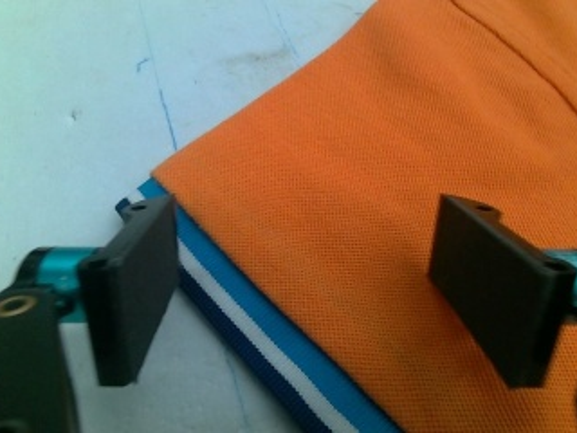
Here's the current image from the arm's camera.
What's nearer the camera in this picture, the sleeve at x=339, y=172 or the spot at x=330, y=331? The spot at x=330, y=331 sits closer.
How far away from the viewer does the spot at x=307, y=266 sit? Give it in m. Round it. It's 0.11m away.
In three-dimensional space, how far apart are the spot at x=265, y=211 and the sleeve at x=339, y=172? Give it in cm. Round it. Roughly 3cm in a straight line.
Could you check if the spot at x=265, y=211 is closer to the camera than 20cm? yes
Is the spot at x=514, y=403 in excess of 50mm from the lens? yes
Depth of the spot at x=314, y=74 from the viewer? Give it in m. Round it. That's 0.15m.
